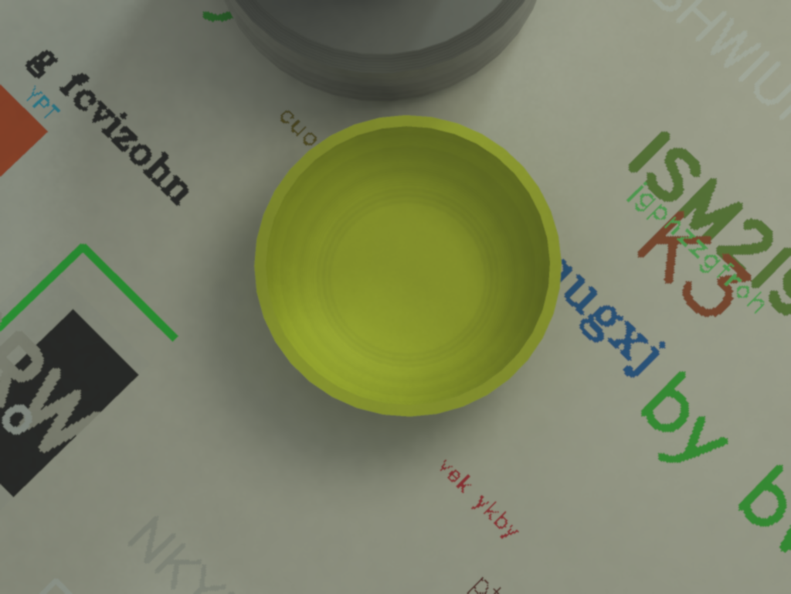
[request] What is the distance between the camera and the bowl @ x=408, y=265?
[reply] 65.2 cm
[request] The point at x=185, y=278 from the bowl @ x=408, y=265, distance?
[reply] 6.0 cm
[request] what depth is the point at x=185, y=278 at
[reply] 65.6 cm
[request] What's the camera depth reading for the point at x=100, y=578?
[reply] 64.1 cm
[request] How far off is the point at x=329, y=223 from whoever took this picture?
[reply] 65.3 cm
[request] Let me know the depth of the point at x=284, y=225.
[reply] 64.2 cm
